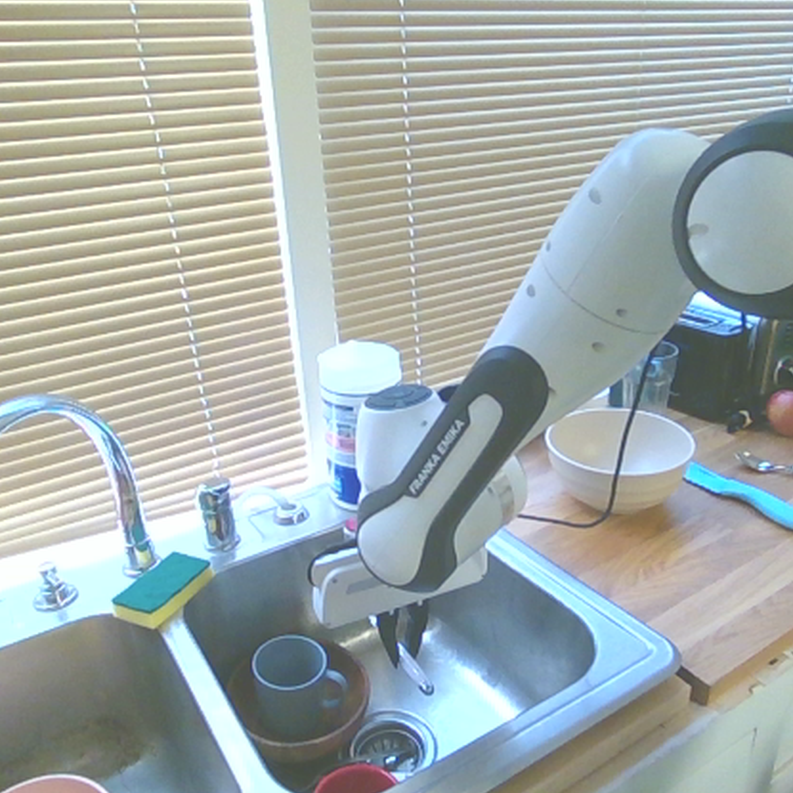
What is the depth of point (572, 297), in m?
0.506
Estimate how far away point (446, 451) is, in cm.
57.1
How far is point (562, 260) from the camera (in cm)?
50.6
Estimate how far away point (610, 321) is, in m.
0.508
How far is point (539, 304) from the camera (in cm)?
52.9
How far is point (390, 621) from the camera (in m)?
0.838
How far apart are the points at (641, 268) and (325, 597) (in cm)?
47.4
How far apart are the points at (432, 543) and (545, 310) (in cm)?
20.8
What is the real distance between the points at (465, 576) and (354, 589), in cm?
13.4
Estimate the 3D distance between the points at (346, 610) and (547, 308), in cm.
42.5
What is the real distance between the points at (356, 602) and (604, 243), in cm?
48.0
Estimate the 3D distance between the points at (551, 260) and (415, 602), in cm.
46.6
